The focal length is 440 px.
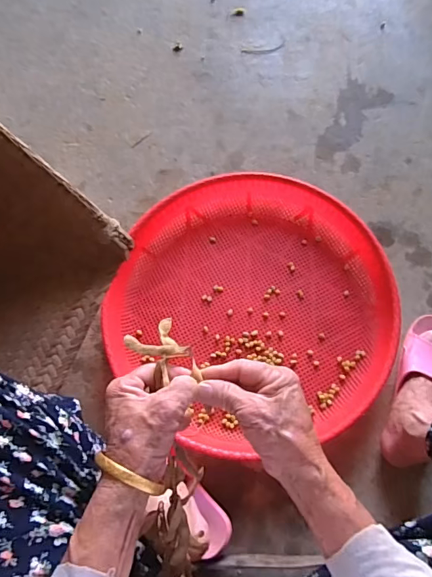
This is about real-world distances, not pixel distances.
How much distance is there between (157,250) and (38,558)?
52.4 centimetres

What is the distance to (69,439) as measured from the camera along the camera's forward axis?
38.0 centimetres

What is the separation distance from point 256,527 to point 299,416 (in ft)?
1.29

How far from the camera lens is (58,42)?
0.95 m

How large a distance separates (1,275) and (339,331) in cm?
52.2

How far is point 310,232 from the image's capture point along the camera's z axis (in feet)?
2.56

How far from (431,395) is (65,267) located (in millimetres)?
540

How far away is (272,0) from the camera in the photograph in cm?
94.5

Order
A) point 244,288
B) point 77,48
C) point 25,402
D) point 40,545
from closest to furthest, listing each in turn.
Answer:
point 40,545 < point 25,402 < point 244,288 < point 77,48

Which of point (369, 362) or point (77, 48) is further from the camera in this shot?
point (77, 48)

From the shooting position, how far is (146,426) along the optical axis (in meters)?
0.33

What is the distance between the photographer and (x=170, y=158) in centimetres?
84.5

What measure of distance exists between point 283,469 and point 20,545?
7.98 inches

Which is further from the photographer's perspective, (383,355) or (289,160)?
(289,160)

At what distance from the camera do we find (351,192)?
803mm

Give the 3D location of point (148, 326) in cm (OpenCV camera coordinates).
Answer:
(-11.4, 6.4, 74.5)

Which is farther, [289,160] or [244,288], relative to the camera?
[289,160]

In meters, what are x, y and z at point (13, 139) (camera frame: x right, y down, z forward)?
(-0.236, -0.173, 0.512)

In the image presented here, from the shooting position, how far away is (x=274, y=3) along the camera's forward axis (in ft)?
3.09

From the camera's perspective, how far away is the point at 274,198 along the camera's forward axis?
2.570 ft

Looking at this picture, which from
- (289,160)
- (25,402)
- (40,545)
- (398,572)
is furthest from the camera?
(289,160)

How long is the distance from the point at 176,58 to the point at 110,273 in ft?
1.84

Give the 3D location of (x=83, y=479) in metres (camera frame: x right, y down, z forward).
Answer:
(-0.114, 0.164, 0.377)
